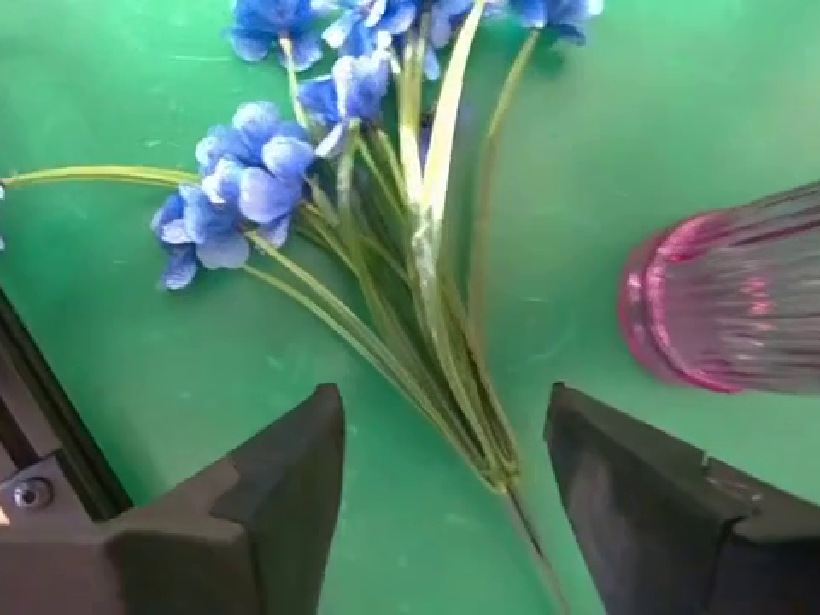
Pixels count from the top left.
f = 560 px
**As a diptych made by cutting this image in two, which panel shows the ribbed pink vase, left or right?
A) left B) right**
B

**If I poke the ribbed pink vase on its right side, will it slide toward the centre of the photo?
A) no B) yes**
B

